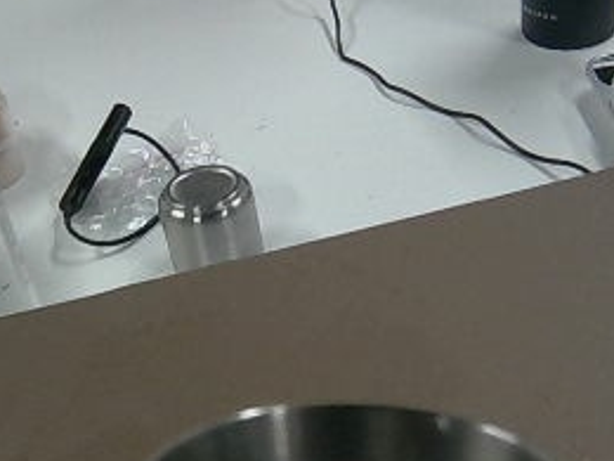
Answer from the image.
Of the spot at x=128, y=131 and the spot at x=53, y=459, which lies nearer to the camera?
The spot at x=53, y=459
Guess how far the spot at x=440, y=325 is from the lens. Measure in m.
About 0.442 m
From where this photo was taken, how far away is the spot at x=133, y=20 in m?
About 0.980 m
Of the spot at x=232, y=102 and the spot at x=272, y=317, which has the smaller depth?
The spot at x=272, y=317
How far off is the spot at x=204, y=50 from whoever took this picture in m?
About 0.914 m
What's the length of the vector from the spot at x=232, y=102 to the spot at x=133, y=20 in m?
About 0.196 m
